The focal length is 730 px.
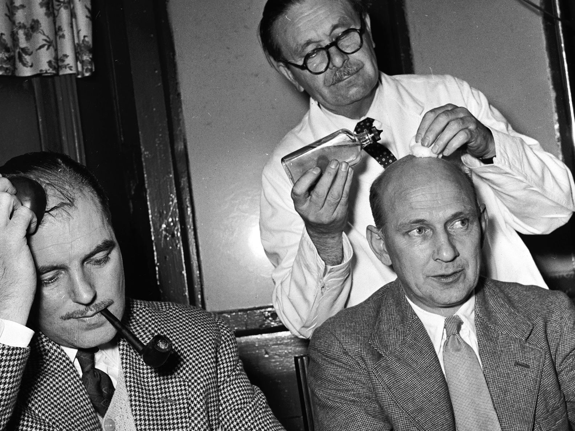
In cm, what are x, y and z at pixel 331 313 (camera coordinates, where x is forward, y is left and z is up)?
(233, -14, -31)

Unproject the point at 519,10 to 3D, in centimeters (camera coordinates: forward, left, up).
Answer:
(341, -109, 96)

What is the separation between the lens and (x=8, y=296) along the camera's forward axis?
135cm

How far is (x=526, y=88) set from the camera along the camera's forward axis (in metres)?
3.42

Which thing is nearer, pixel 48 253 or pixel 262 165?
pixel 48 253

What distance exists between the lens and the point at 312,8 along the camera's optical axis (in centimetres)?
237

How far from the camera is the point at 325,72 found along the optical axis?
7.67 feet

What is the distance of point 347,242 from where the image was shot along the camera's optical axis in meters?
2.23

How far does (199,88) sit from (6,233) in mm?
2156

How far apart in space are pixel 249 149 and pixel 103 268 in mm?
1901

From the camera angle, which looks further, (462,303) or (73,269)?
(462,303)

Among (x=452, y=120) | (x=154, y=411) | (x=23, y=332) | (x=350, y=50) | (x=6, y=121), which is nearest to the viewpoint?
(x=23, y=332)

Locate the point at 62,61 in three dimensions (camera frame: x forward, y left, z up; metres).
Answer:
(3.13, 0.97, 0.66)

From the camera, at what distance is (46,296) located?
152cm

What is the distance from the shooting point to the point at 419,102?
8.23 ft

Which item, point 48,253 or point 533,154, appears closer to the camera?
point 48,253

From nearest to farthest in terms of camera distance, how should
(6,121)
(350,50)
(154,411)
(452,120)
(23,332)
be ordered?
(23,332) < (154,411) < (452,120) < (350,50) < (6,121)

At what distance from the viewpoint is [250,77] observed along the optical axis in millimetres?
3419

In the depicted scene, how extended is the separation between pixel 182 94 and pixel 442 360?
197cm

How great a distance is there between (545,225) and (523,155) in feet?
0.94

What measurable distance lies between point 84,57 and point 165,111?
429 millimetres

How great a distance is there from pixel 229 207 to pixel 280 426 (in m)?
1.81

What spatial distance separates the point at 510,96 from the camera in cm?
342
